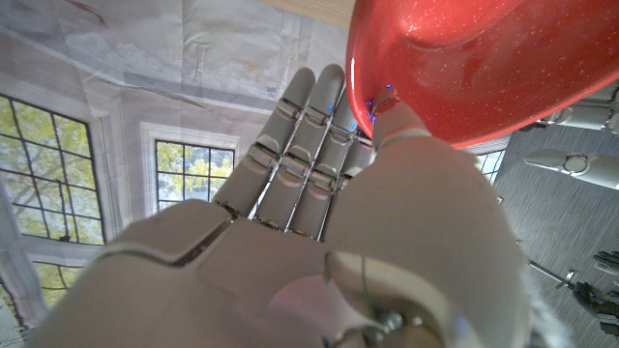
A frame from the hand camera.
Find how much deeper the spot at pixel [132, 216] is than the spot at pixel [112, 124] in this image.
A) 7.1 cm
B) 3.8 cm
A
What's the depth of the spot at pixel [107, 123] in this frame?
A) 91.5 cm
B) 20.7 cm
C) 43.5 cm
C
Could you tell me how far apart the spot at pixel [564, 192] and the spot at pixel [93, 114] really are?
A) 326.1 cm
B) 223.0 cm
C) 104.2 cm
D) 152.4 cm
B
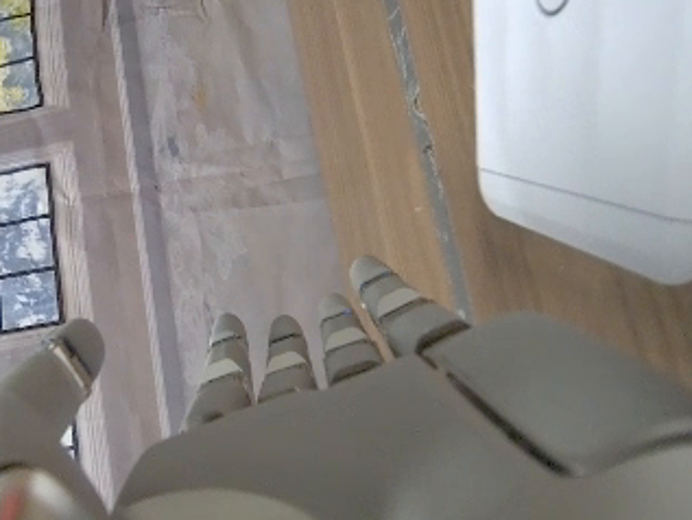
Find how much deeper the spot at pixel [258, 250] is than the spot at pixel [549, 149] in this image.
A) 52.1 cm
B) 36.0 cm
B
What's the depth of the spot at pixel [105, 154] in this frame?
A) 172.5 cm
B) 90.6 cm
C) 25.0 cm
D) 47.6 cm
D
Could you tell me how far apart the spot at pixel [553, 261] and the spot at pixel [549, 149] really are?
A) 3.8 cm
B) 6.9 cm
B
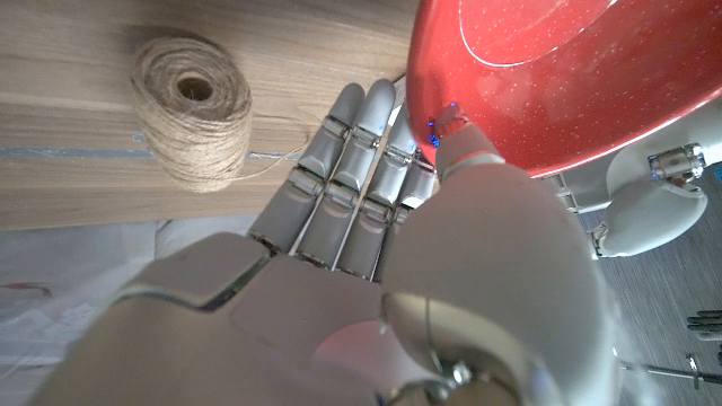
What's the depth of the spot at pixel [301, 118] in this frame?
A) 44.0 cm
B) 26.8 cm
B
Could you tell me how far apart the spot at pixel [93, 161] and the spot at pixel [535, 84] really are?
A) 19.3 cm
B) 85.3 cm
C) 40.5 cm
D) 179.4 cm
C
